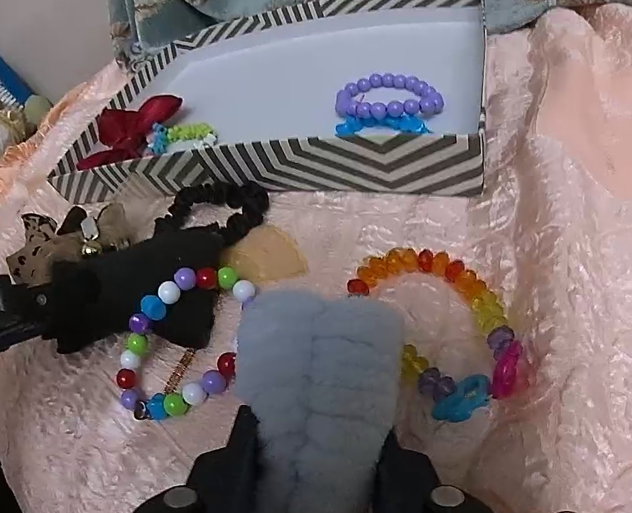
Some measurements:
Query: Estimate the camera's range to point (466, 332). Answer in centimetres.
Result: 13.6 centimetres
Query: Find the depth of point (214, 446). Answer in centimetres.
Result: 13.4 centimetres
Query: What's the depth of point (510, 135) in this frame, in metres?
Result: 0.201 metres
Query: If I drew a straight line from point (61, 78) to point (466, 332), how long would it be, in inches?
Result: 34.2 inches
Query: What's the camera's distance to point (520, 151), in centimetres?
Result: 16.9 centimetres
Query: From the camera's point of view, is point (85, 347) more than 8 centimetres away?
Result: Yep
